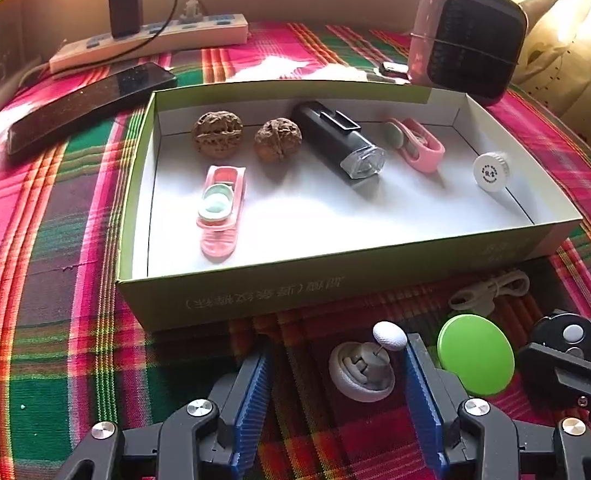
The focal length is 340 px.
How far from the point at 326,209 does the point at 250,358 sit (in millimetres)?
98

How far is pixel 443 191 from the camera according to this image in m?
0.199

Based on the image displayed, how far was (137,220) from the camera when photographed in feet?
0.444

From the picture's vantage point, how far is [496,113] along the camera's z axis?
312mm

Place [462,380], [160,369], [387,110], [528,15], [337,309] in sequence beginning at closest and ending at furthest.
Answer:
[462,380], [160,369], [337,309], [387,110], [528,15]

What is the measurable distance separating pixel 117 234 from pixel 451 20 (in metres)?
0.317

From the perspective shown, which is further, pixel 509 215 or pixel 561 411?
pixel 509 215

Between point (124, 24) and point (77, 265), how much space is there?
0.333m

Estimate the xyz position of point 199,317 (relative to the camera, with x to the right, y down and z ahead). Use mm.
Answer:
(-37, 29, 124)

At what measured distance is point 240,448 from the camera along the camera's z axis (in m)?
0.070

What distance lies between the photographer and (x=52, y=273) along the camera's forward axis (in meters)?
0.139

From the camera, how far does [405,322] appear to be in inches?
5.47

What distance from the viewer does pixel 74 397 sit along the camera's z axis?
104 mm

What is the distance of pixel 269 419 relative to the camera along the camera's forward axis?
110mm

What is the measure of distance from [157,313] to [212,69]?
10.24 inches

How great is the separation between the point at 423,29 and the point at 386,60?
4.49 inches

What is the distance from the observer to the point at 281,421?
10.9 cm

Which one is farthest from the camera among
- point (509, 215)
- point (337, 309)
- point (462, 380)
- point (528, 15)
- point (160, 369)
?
point (528, 15)

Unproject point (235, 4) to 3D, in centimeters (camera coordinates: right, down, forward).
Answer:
(-10.7, -37.5, 43.7)

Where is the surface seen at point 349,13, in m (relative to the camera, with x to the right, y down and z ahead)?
(0.080, -0.388, 0.477)

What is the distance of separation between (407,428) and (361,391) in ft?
0.096

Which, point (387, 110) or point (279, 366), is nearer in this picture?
point (279, 366)

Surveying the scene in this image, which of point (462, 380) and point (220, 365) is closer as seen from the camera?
point (462, 380)
